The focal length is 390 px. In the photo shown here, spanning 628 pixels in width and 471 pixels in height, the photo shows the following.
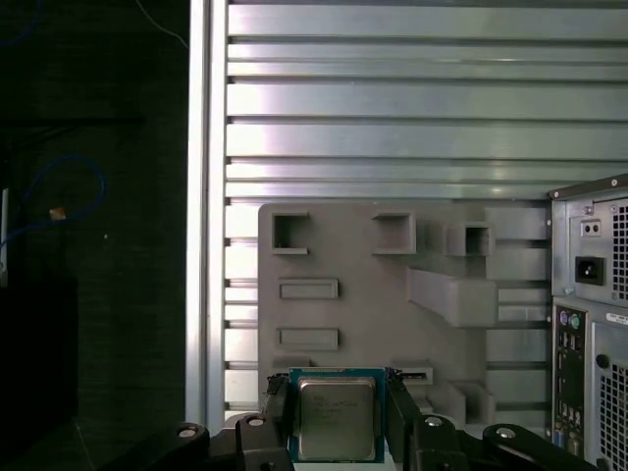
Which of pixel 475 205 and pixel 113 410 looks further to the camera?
pixel 113 410

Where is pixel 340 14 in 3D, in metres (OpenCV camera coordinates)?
(0.026, -0.224, 0.381)

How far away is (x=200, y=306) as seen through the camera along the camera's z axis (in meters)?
0.376

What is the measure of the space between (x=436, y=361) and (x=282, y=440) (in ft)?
1.016

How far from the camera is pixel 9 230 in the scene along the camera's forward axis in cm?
122.3

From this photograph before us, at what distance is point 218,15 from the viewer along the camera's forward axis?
0.380 m

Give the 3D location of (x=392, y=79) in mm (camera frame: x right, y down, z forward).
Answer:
(78, -158, 380)

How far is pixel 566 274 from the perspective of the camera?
363 millimetres

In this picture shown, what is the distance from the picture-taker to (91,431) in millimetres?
1217

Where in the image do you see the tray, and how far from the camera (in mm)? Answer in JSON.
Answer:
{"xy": [373, 294], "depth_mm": 370}

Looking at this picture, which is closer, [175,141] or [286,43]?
[286,43]

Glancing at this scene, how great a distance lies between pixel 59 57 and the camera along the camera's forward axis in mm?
1249

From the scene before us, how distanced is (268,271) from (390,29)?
10.47 inches

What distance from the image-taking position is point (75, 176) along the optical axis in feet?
4.065

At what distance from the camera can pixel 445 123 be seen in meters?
0.380

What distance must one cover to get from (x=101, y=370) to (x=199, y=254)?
1094 millimetres

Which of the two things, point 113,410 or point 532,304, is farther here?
point 113,410

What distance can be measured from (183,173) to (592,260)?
3.766ft

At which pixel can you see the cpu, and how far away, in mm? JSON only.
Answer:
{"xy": [337, 417], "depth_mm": 142}
